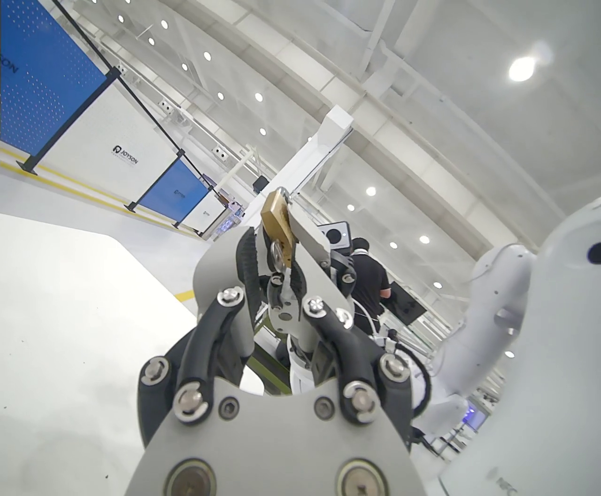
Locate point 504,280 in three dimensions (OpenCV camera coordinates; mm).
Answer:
(424, 57, 407)

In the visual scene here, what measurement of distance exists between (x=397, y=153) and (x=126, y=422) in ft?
21.167

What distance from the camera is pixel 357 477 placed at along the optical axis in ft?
0.174

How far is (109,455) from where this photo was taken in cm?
21.1

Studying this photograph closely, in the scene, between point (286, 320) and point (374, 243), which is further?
point (374, 243)

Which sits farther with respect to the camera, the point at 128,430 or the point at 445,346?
the point at 445,346

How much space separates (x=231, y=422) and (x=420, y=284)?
7.944m

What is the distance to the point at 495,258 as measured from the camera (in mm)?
443

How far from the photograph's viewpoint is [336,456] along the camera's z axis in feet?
0.186

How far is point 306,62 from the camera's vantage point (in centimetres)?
548.3

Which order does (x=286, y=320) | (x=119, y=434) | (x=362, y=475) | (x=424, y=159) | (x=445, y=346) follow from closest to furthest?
1. (x=362, y=475)
2. (x=286, y=320)
3. (x=119, y=434)
4. (x=445, y=346)
5. (x=424, y=159)

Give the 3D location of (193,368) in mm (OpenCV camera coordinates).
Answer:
(-30, 39, 73)

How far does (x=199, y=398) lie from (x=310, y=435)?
34 mm

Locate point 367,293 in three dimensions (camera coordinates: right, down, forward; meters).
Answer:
(0.545, 0.278, 1.456)

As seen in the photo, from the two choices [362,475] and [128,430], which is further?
[128,430]

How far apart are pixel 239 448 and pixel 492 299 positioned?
558mm

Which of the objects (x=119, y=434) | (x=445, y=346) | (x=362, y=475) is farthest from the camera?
(x=445, y=346)

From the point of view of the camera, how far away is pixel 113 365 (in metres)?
0.304

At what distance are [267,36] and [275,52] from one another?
1.669ft

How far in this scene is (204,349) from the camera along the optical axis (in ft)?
0.260

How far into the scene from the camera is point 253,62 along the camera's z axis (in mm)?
5646

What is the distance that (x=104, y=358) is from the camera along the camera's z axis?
0.298 m

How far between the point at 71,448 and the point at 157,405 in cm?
24.3
